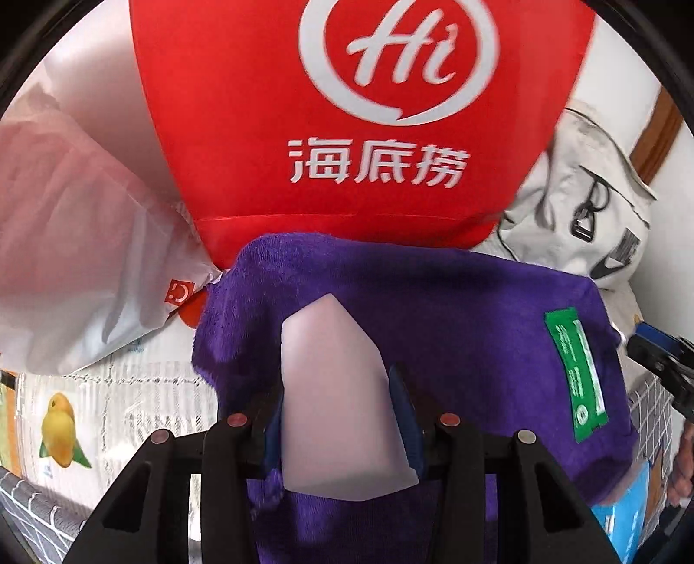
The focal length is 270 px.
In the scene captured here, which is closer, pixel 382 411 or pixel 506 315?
pixel 382 411

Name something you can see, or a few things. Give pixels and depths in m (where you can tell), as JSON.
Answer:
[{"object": "white plastic bag", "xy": [73, 260]}, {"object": "pale white sponge block", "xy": [338, 399], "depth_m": 0.086}, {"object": "folded purple towel", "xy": [456, 329], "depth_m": 0.179}, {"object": "green sachet", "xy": [575, 369]}, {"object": "red paper bag", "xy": [360, 121], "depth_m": 0.101}, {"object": "blue packet", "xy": [625, 516]}]

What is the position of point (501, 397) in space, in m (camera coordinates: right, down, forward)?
(0.113, 0.069, 0.158)

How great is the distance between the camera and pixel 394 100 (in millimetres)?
92

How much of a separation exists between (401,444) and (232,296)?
0.112m

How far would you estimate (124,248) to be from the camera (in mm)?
113

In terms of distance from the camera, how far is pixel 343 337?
0.341 ft

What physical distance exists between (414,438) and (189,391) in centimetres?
14.0

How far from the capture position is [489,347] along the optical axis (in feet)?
0.575

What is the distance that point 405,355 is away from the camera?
16.5cm

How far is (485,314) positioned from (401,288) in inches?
2.93

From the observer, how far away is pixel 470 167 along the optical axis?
0.128 meters

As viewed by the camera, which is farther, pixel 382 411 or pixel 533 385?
pixel 533 385

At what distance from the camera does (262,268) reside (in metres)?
0.153

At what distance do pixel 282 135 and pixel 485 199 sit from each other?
0.133 m

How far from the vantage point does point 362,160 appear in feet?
0.397

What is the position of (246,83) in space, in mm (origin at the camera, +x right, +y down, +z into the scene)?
(-39, -89, 76)
